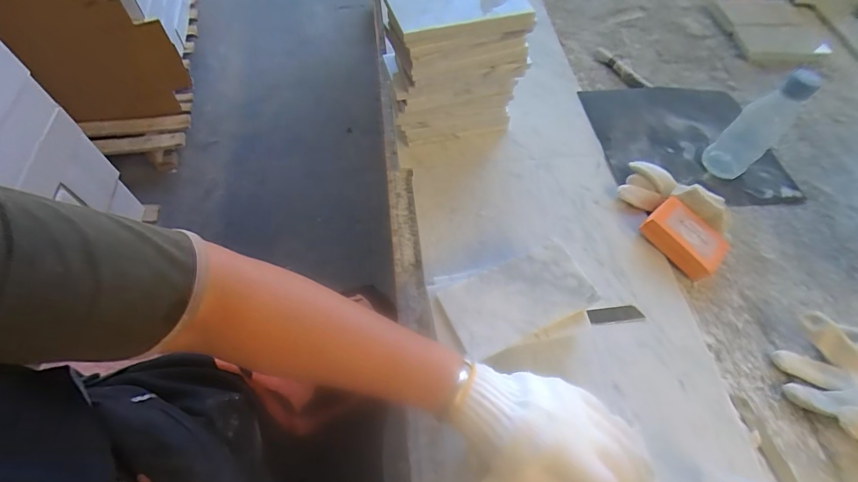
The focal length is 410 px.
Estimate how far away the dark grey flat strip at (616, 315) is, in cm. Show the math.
Opposite edges: (588, 317), (641, 312)
Actual size ≈ 6.1 cm
Apparent size = √((641 - 588)² + (317 - 312)²) = 53 px
Distance from the camera = focal length × actual size / apparent size = 410 × 6.1 / 53 = 47.2 cm
